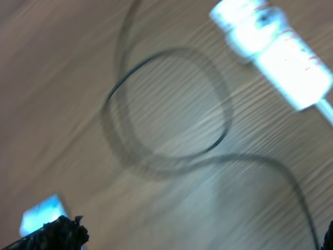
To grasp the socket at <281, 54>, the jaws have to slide right.
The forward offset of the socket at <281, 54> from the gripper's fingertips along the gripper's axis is 12 inches.
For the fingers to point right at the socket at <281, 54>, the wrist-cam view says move up.
